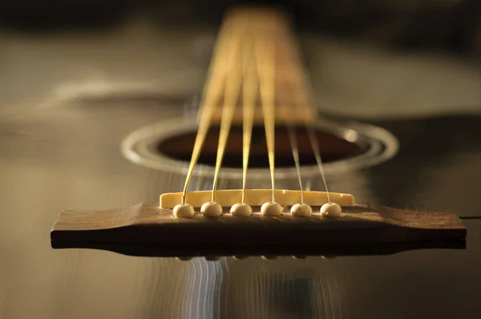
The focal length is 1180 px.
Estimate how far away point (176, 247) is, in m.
0.427
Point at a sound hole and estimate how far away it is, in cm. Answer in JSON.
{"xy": [259, 147], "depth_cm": 57.2}
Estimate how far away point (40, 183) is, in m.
0.513
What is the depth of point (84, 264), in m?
0.419
